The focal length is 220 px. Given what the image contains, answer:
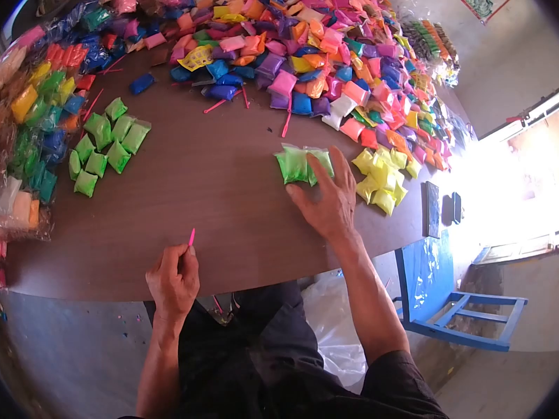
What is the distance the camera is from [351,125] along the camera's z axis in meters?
0.476

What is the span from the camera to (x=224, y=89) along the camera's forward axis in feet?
1.345

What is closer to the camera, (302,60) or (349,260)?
(349,260)

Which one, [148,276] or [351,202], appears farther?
[351,202]

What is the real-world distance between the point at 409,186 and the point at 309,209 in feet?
1.148

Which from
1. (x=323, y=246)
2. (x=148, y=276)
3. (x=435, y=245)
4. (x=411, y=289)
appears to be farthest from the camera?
(x=435, y=245)

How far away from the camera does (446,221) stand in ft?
1.808

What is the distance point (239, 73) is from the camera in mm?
430

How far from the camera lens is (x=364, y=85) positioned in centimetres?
46.0

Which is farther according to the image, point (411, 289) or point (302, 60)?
point (411, 289)

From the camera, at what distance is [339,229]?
0.355 m

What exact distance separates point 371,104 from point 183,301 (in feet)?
1.939

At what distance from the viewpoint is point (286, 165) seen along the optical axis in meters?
0.390

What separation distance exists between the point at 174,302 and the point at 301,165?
1.054 feet

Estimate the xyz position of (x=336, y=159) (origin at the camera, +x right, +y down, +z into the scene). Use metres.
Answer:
(0.104, -0.091, 0.372)

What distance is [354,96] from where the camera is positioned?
0.458 meters

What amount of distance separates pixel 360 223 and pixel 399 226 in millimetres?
124

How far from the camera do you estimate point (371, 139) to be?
18.63 inches

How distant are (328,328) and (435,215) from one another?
1.857ft

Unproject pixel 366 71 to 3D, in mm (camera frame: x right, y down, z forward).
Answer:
(239, -376, 464)

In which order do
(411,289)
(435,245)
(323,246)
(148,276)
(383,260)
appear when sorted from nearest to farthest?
1. (148,276)
2. (323,246)
3. (411,289)
4. (435,245)
5. (383,260)

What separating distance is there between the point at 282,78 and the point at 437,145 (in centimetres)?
56.5

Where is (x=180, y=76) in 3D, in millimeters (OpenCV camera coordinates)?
(-238, -319, 400)
